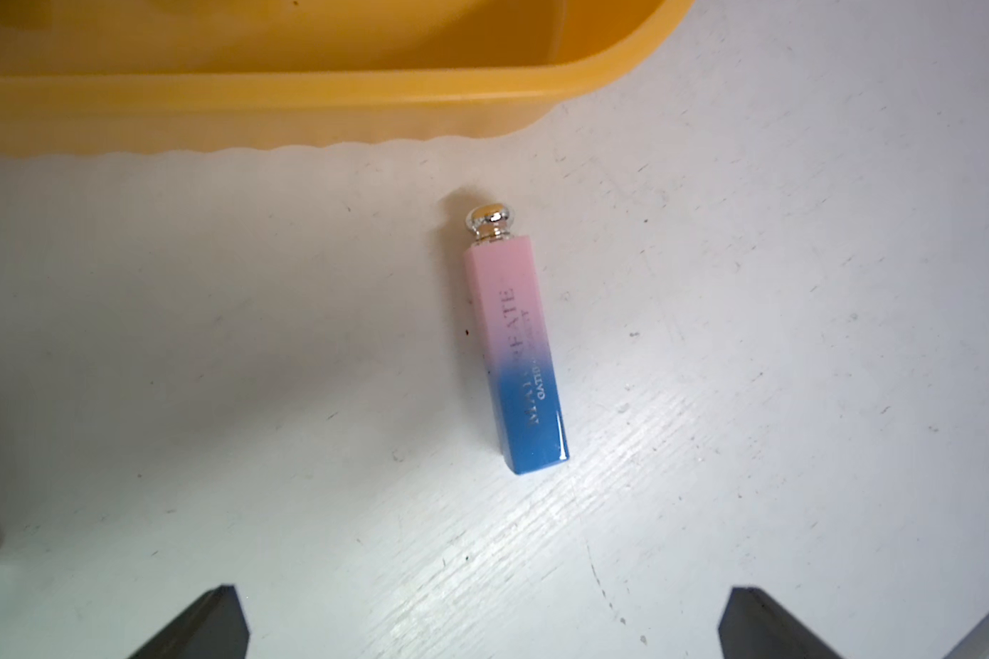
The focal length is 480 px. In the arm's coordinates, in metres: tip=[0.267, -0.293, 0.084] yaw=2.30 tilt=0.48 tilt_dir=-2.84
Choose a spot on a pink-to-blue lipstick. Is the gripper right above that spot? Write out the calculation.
Pink-to-blue lipstick: at (515, 343)
Where the gripper would land: (454, 489)
Error right in the picture ≈ 0.016 m
Error up in the picture ≈ 0.048 m
Picture right, in the arm's axes = (cos(yaw), sin(yaw)) = (cos(2.30), sin(2.30)) = (-0.666, 0.746)
Picture up, in the arm's axes = (-sin(yaw), cos(yaw)) = (-0.746, -0.666)
Move = error right × picture right + error up × picture up = 0.016 × (-0.666, 0.746) + 0.048 × (-0.746, -0.666) = (-0.046, -0.020) m
Target = tip + move = (0.267, -0.293) + (-0.046, -0.020) = (0.221, -0.313) m
Distance to move = √((-0.046)² + (-0.020)²) = 0.050 m
Lined up (within 0.02 m)? 0.050 ≥ 0.02, so no
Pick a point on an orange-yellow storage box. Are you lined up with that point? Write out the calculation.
Orange-yellow storage box: at (267, 100)
Where the gripper would land: (454, 489)
Error right in the picture ≈ -0.043 m
Error up in the picture ≈ 0.093 m
Picture right, in the arm's axes = (cos(yaw), sin(yaw)) = (cos(2.30), sin(2.30)) = (-0.666, 0.746)
Picture up, in the arm's axes = (-sin(yaw), cos(yaw)) = (-0.746, -0.666)
Move = error right × picture right + error up × picture up = -0.043 × (-0.666, 0.746) + 0.093 × (-0.746, -0.666) = (-0.041, -0.094) m
Target = tip + move = (0.267, -0.293) + (-0.041, -0.094) = (0.226, -0.387) m
Distance to move = √((-0.041)² + (-0.094)²) = 0.103 m
Lined up (within 0.02 m)? 0.103 ≥ 0.02, so no
